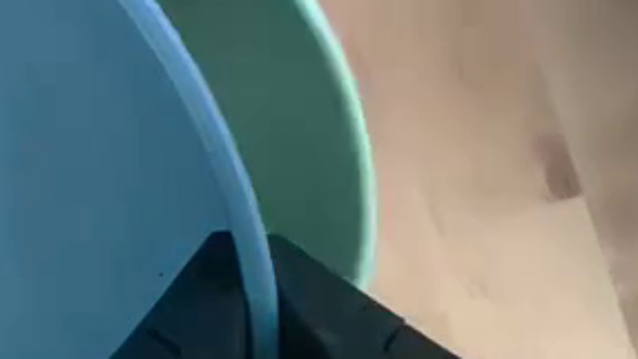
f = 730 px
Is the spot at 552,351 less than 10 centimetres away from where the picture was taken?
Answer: no
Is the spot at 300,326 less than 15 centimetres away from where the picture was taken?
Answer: yes
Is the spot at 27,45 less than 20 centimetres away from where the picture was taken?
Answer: yes
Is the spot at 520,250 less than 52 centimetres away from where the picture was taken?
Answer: yes
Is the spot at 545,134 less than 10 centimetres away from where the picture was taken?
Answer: no
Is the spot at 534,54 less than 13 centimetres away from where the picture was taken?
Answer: no
